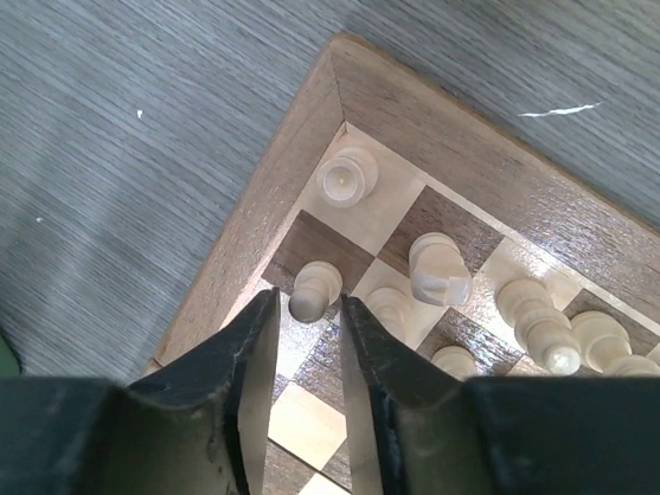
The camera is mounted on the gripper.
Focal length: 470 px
From the lens, the spot at (235, 217) is about 16.5 cm away.
Comparing the spot at (225, 391) and the spot at (85, 23), the more distant object is the spot at (85, 23).
Between the spot at (225, 391) and the spot at (31, 328), the distance is 20.3 cm.
